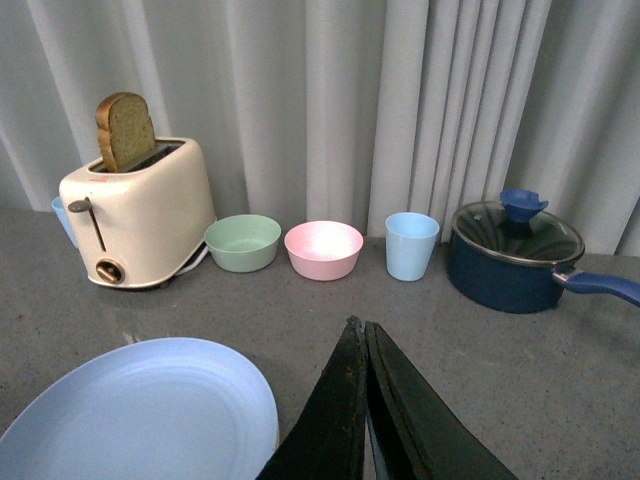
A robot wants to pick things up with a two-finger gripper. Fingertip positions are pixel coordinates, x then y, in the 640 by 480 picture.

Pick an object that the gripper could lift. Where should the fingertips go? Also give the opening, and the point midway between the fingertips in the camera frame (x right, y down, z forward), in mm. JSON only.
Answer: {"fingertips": [[379, 249], [439, 256]], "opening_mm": 81, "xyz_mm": [122, 11, 550]}

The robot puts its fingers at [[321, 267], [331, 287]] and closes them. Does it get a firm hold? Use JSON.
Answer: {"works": true}

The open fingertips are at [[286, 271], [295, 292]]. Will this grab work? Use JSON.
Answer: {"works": false, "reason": "finger_hits_object"}

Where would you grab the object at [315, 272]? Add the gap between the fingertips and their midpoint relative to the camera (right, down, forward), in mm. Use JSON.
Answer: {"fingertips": [[284, 264], [338, 282]], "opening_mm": 90, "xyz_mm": [-14, 40, 570]}

